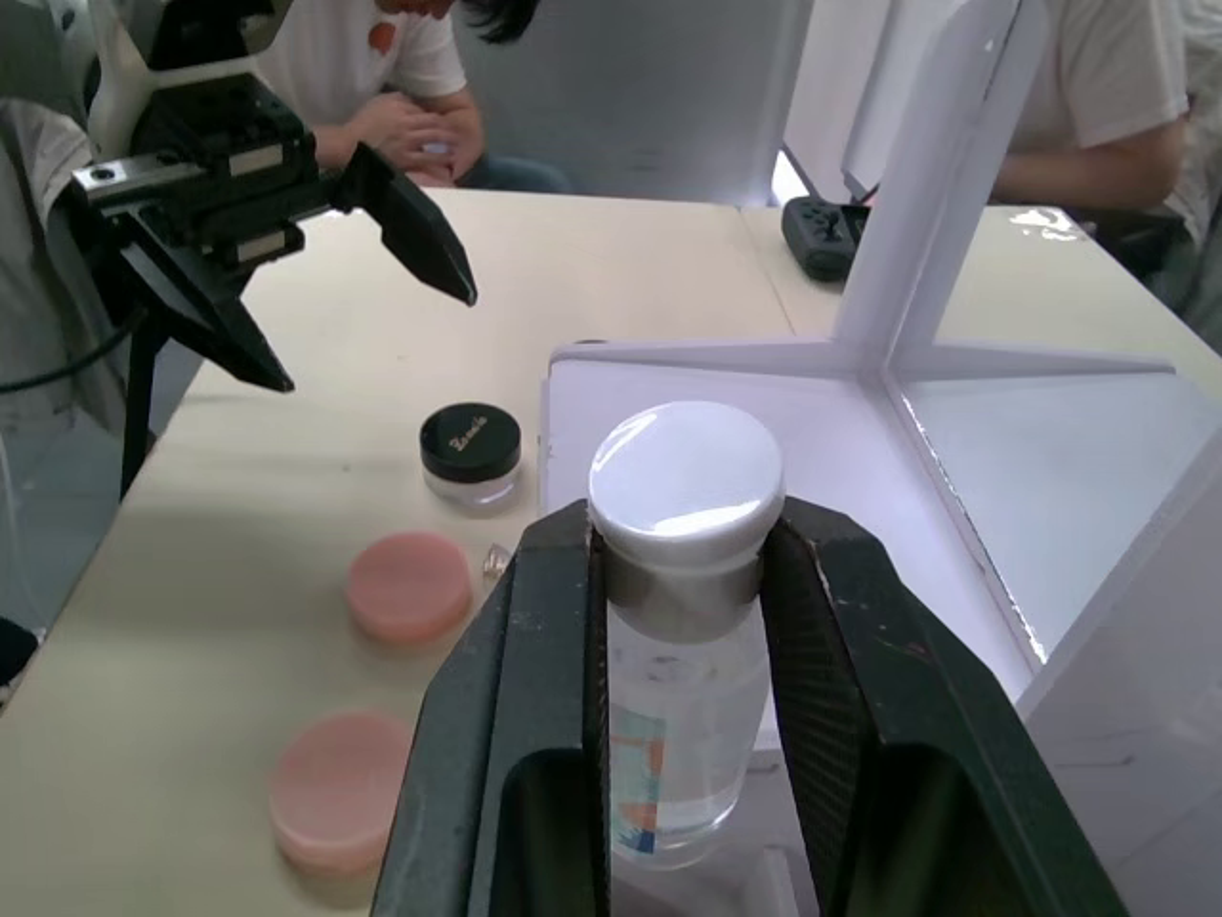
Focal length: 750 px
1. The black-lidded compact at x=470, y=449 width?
5.0 centimeters
